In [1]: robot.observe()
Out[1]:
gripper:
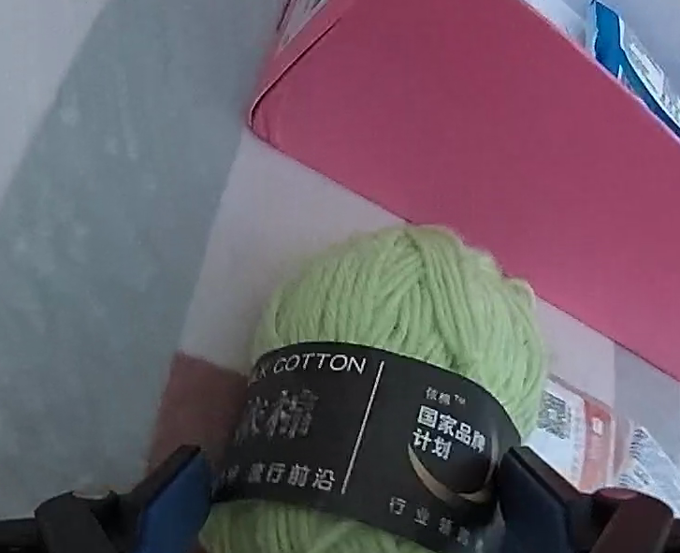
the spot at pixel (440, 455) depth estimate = 132 millimeters.
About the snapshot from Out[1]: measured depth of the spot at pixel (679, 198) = 209 millimeters.
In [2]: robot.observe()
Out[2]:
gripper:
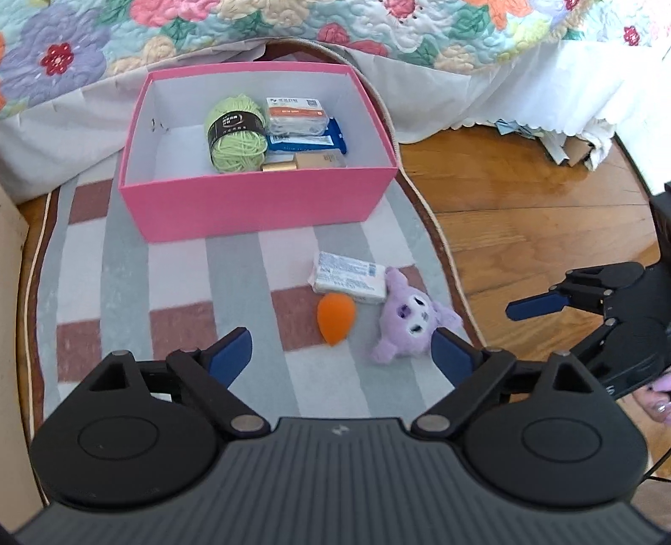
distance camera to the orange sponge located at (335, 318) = 309 millimeters.
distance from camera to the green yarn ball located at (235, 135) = 326 millimeters.
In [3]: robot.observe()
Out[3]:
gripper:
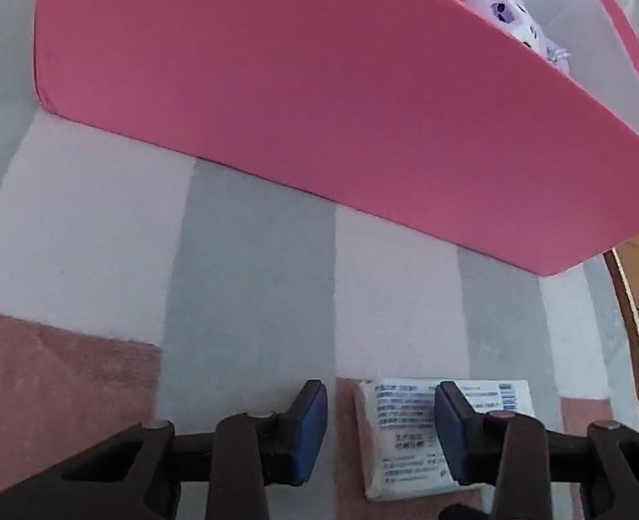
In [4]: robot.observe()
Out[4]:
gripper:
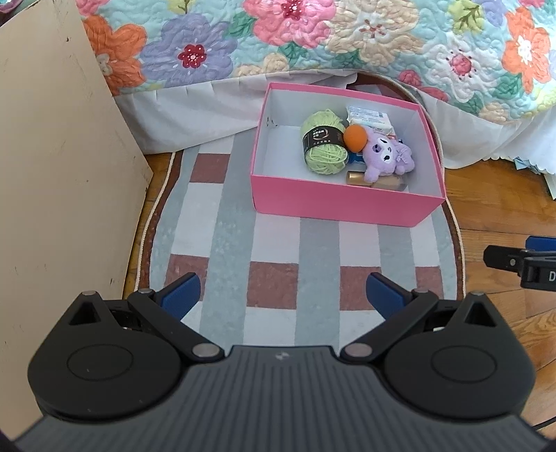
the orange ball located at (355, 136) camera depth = 393 millimeters.
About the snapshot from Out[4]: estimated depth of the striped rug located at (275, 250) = 390 millimeters.
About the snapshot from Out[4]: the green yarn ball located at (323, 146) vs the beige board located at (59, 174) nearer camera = The beige board.
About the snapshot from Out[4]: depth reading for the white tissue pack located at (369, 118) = 421 millimeters.
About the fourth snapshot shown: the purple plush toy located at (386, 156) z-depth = 391 millimeters.
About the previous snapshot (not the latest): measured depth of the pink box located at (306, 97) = 154 millimeters.
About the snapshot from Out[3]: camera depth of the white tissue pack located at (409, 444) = 159 millimeters.
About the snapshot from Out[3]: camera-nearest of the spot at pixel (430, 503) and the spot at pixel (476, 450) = The spot at pixel (476, 450).
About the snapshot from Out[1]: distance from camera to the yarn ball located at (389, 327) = 155 millimeters.
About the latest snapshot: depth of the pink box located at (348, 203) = 363 millimeters.
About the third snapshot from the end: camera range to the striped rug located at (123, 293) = 291 millimeters.
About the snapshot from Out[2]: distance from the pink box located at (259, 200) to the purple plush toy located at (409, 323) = 197 millimeters.
